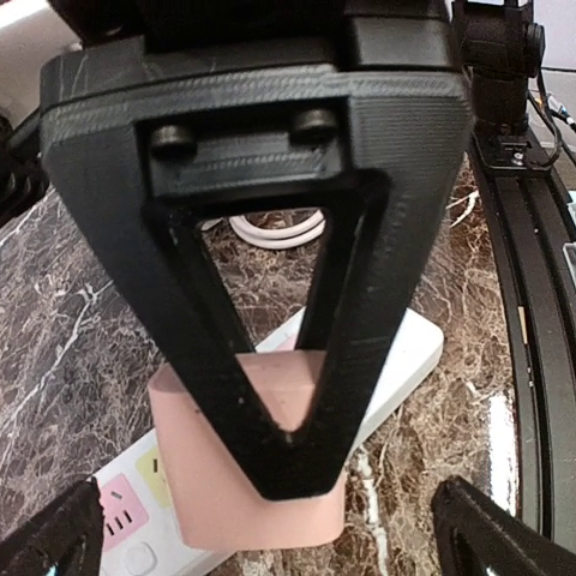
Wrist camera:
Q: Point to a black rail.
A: (539,277)
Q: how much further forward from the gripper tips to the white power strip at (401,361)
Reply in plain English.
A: The white power strip at (401,361): 110 mm.
